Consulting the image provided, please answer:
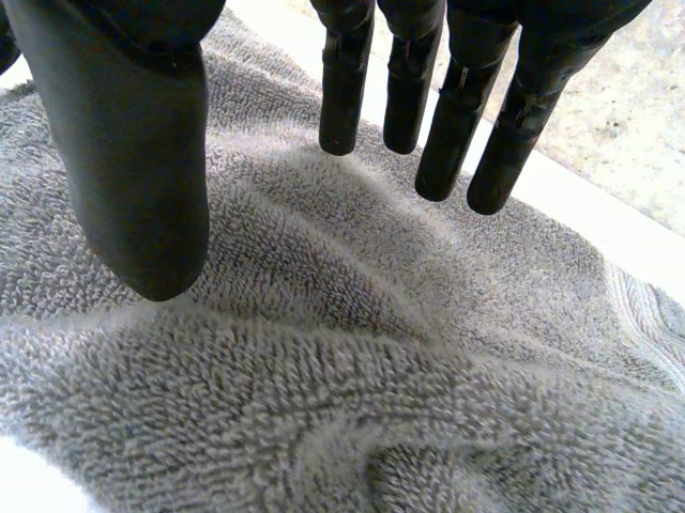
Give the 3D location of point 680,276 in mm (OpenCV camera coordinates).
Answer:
(379, 26, 463)

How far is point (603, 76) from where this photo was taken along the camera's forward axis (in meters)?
0.536

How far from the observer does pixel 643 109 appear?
20.54 inches

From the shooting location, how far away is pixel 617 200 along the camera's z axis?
21.95 inches

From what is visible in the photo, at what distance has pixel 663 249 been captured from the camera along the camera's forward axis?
1.618 ft

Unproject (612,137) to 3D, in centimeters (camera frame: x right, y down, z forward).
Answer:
(36.1, -15.3, 55.0)

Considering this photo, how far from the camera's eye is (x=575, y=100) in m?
0.562

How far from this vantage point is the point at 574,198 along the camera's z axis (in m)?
0.519

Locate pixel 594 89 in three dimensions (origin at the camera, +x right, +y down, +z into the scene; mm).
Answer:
(334, -214, 545)

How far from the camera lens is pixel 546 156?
597 millimetres

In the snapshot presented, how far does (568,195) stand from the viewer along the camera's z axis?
51.9 centimetres

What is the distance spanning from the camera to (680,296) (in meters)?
0.434
